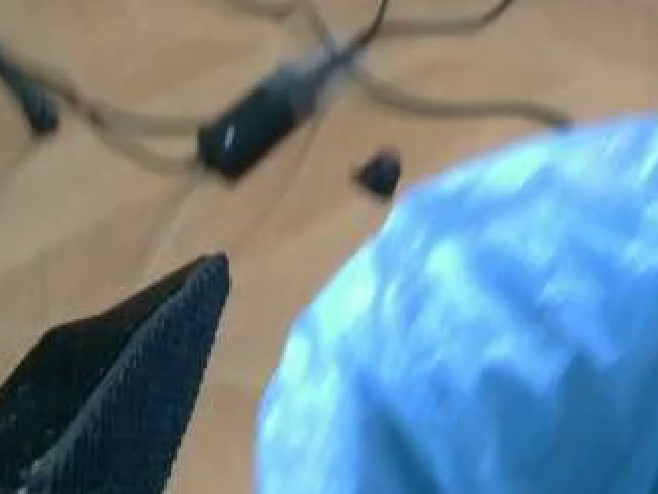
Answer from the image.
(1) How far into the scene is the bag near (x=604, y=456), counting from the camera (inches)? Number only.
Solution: 10.0
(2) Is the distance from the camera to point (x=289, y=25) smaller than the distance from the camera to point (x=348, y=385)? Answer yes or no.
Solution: No
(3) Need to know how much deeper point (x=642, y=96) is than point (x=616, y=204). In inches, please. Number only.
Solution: 18.0
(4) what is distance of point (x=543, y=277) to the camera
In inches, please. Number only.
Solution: 9.3
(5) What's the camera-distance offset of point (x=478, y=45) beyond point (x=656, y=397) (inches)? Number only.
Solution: 22.0
